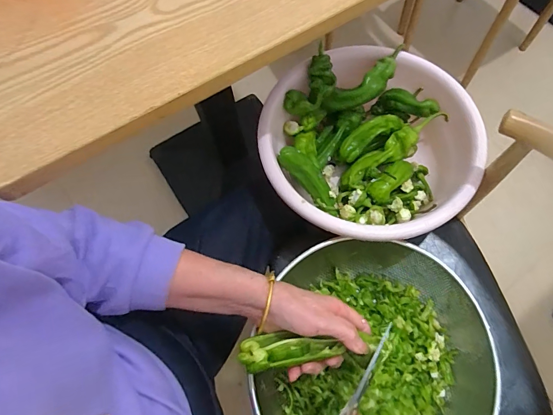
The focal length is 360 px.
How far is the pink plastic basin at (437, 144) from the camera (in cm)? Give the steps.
Edges: (258, 142), (488, 142)
Actual size ≈ 38.1 cm
Apparent size = 488 - 258 = 230 px
Depth = focal length · actual size / apparent size = 360 · 38.1 / 230 = 59.6 cm
